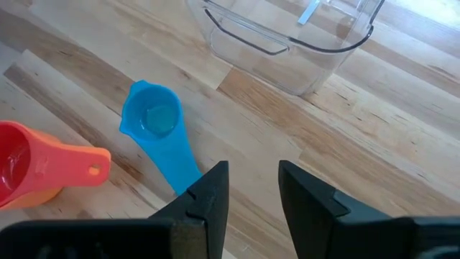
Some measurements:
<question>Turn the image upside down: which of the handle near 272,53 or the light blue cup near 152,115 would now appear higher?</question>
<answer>The light blue cup</answer>
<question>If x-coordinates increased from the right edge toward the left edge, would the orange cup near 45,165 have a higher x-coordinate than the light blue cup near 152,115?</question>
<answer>Yes</answer>
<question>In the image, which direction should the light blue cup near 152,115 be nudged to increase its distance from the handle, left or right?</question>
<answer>Left</answer>
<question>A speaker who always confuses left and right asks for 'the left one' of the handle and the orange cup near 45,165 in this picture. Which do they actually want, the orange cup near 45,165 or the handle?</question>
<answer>The handle</answer>
